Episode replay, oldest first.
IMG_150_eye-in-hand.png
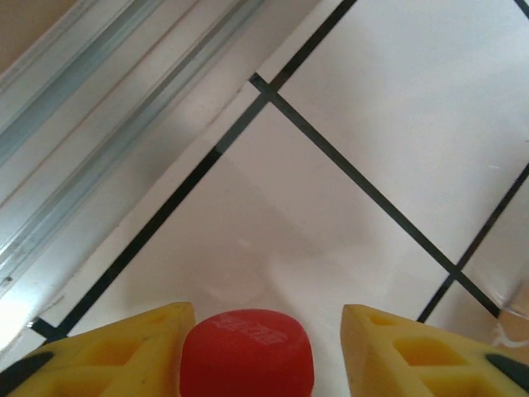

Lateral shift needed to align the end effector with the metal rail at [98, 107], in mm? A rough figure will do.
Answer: left 52
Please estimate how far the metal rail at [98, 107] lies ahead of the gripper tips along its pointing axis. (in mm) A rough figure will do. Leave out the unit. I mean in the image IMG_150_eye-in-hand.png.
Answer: 32
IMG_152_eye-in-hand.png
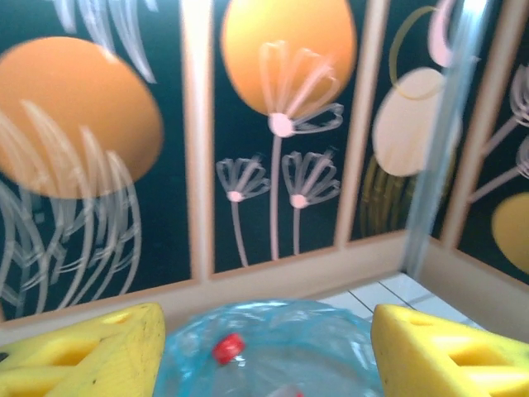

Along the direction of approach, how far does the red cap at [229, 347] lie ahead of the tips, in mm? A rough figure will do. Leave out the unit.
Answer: 146
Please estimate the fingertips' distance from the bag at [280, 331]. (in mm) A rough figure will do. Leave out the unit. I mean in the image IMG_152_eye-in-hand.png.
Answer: 252
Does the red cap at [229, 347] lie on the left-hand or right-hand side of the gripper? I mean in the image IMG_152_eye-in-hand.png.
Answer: left
